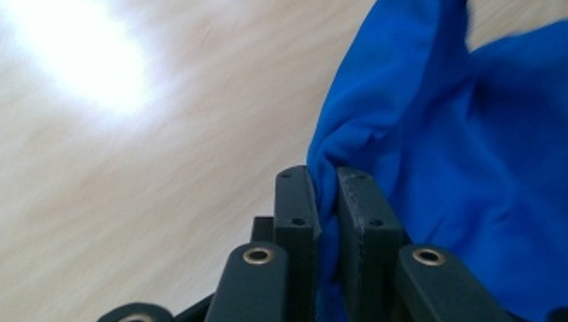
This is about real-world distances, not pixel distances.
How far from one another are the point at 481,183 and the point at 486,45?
0.313 feet

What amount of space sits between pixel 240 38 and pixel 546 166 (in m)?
0.20

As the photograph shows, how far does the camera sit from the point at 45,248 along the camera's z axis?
0.570 feet

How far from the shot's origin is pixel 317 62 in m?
0.24

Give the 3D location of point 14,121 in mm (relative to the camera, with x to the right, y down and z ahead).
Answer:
(-164, -24, 228)

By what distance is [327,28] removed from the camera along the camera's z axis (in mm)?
264

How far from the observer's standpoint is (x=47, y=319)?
0.503 feet

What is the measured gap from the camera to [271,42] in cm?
25.9

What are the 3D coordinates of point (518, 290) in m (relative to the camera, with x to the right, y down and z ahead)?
(0.084, 0.046, 0.130)

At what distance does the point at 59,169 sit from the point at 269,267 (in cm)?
18.2

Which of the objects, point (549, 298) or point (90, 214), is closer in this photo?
point (549, 298)

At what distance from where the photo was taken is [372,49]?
116 millimetres

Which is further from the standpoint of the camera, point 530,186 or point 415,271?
point 530,186

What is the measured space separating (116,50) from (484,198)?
24.9cm

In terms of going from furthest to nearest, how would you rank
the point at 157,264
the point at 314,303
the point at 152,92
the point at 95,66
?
the point at 95,66 → the point at 152,92 → the point at 157,264 → the point at 314,303

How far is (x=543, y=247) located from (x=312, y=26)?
196 mm

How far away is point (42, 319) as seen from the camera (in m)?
0.15

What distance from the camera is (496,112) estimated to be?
18.9 cm

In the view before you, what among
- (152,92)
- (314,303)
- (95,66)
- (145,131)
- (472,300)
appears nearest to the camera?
(472,300)

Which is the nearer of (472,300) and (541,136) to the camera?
(472,300)

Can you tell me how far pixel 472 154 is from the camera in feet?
0.57

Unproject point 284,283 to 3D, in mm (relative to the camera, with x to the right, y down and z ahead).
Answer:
(0, 21, 62)

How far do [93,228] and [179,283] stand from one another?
0.179 ft
